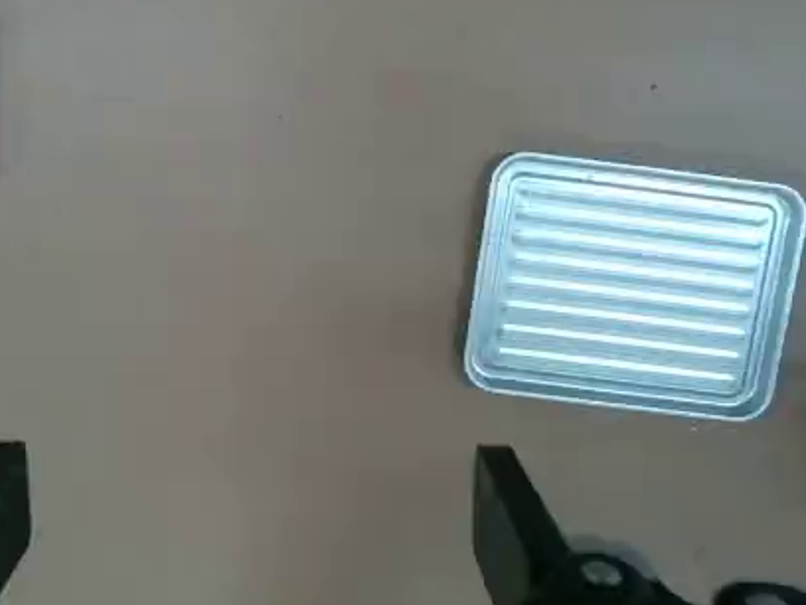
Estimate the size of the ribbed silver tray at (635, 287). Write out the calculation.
Physical span ≈ 25.6 cm
Edges: (479, 268), (789, 307)
Span in pixels = sqrt((789 - 479)^2 + (307 - 268)^2) = 312 px
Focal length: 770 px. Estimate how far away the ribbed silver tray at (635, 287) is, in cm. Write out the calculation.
Distance from the camera = focal length * physical span / span in pixels = 770 * 25.6 / 312 = 63.2 cm
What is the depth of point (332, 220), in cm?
63.0
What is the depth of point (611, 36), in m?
0.609
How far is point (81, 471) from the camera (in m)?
0.659
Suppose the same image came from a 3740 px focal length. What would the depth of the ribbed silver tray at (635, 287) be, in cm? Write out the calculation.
Distance from the camera = focal length * physical span / span in pixels = 3740 * 25.6 / 312 = 306.9 cm
